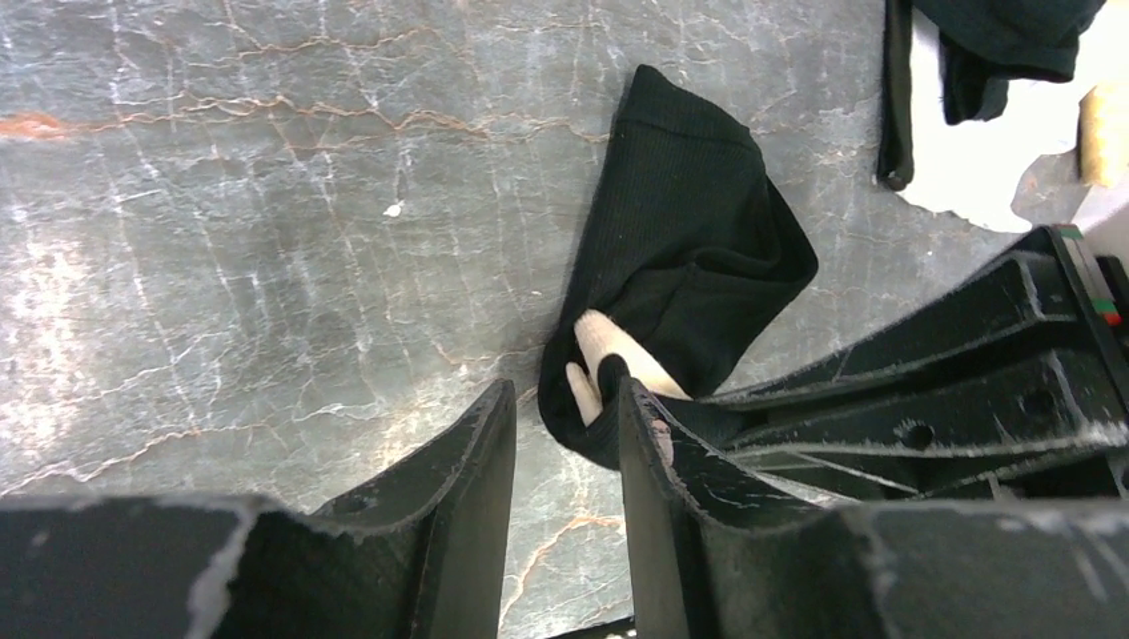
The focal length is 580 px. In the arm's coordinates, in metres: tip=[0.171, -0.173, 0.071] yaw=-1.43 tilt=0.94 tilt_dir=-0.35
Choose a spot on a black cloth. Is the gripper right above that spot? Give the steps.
Black cloth: pixel (695, 258)
Going straight down, the gripper lands at: (469, 362)
Offset right in the image ≈ 0.091 m
Offset up in the image ≈ 0.036 m
Image right, in the arm's axes = (cos(yaw), sin(yaw)) = (cos(-1.43), sin(-1.43)) = (0.140, -0.990)
Image up, in the arm's axes = (-sin(yaw), cos(yaw)) = (0.990, 0.140)
Move = offset right × image right + offset up × image up = 0.091 × (0.140, -0.990) + 0.036 × (0.990, 0.140) = (0.048, -0.085) m
Goal = tip + move = (0.171, -0.173) + (0.048, -0.085) = (0.219, -0.258) m
Length of the move = √(0.048² + (-0.085)²) = 0.098 m
Lined up (within 0.02 m)? 0.098 ≥ 0.02, so no
